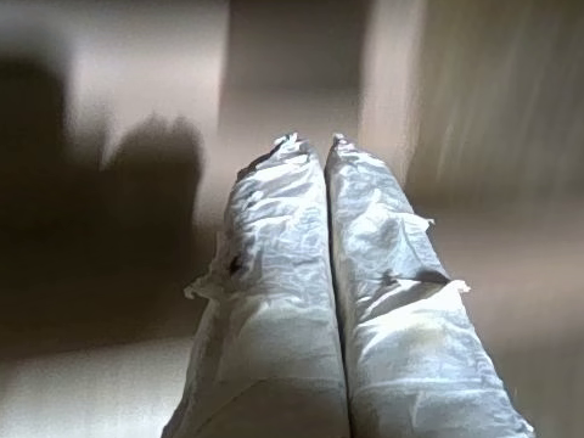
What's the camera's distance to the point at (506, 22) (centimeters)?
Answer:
around 37.3 cm
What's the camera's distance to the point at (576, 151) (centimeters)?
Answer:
around 34.2 cm
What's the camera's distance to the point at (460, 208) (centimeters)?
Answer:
around 41.5 cm
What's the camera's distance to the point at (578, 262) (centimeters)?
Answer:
around 34.6 cm
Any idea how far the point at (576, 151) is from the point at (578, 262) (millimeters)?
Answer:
around 48 mm
